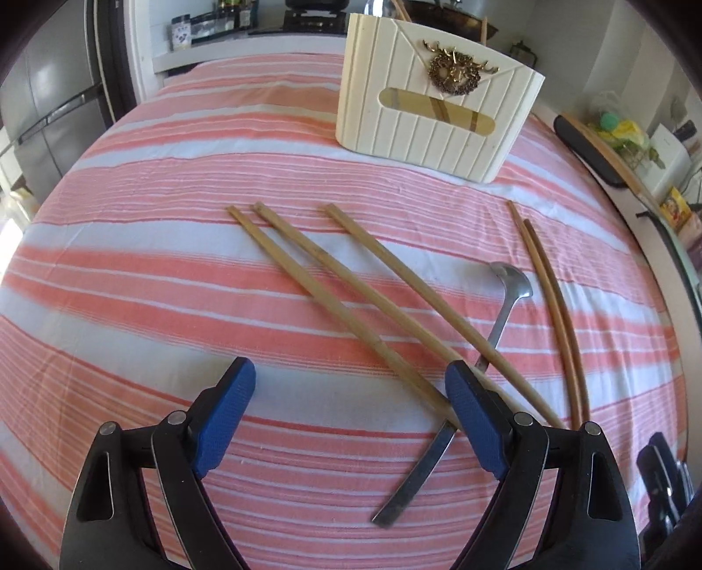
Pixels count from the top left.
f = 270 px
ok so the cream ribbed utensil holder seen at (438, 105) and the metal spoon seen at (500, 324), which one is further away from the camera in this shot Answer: The cream ribbed utensil holder.
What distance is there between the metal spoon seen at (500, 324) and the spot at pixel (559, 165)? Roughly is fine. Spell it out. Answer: Three hundred eighty-seven millimetres.
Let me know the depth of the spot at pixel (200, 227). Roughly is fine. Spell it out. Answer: One hundred fifty-two millimetres.
